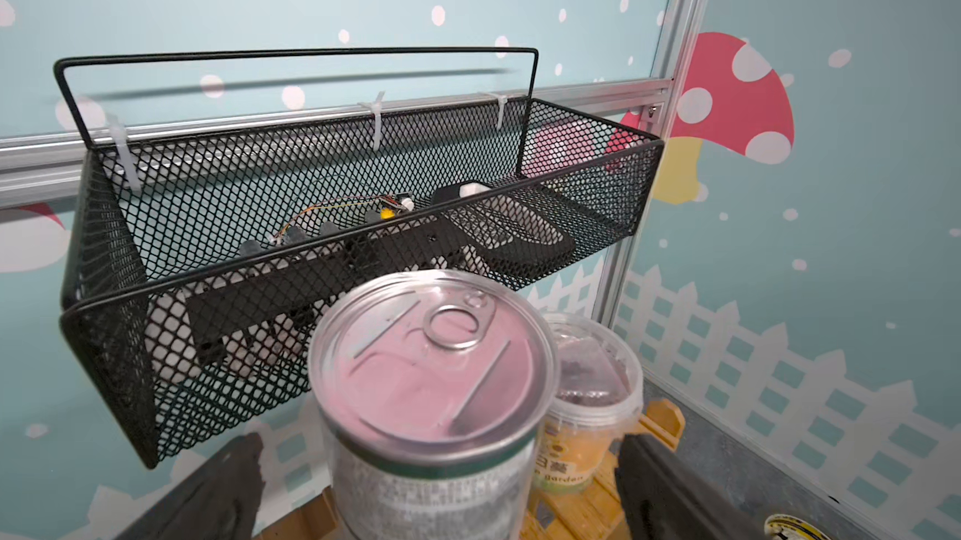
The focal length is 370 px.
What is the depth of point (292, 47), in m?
0.282
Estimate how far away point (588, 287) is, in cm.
70.6
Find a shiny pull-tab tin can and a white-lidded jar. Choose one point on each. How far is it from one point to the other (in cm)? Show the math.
Shiny pull-tab tin can: pixel (431, 354), depth ≈ 11.1 cm
White-lidded jar: pixel (597, 405), depth ≈ 16.4 cm
Offset across the image ≈ 8.1 cm
Depth offset = 16.4 − 11.1 = 5.3 cm
Distance = √(offset across the image² + depth offset²) = √(8.1² + 5.3²) = 9.7 cm
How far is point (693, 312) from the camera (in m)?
0.623
